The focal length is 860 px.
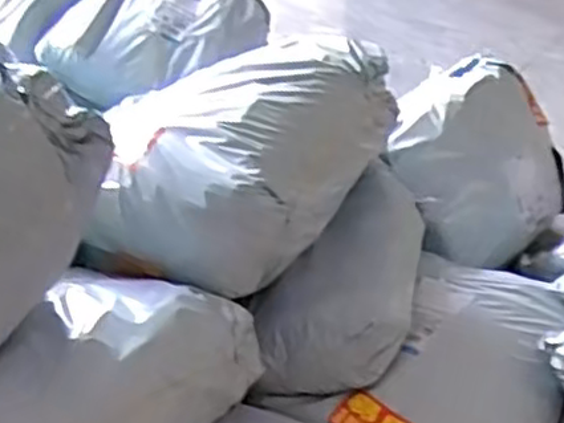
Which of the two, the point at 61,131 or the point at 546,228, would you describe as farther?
the point at 546,228

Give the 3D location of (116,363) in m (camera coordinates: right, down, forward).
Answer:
(-0.139, 0.128, 0.720)

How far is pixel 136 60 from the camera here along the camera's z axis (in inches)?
52.00

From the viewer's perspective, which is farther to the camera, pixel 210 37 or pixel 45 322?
pixel 210 37

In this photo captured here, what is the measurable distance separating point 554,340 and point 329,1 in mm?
1687

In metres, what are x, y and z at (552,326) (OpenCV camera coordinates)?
(0.311, 0.133, 0.981)

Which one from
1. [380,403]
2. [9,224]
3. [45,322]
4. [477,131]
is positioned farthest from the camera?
[477,131]

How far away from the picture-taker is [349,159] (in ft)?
3.168

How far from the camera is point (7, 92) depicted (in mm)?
691

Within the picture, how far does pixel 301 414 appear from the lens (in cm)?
90.3

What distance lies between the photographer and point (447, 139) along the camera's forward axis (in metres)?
1.183

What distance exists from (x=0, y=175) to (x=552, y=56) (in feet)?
5.276

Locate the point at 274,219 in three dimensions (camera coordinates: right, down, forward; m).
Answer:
(-0.007, 0.008, 0.819)

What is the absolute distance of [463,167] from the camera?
119.7cm

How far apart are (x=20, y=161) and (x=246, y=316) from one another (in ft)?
0.877

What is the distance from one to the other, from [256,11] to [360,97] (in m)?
0.558

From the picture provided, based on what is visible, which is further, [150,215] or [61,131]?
[150,215]

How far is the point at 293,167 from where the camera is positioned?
844mm

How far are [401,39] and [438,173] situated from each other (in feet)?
2.847

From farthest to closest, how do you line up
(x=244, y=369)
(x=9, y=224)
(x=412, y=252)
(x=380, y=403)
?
(x=412, y=252)
(x=380, y=403)
(x=244, y=369)
(x=9, y=224)

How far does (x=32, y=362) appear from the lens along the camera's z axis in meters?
0.691

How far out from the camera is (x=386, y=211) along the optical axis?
993 millimetres

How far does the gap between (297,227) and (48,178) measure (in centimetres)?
29.0
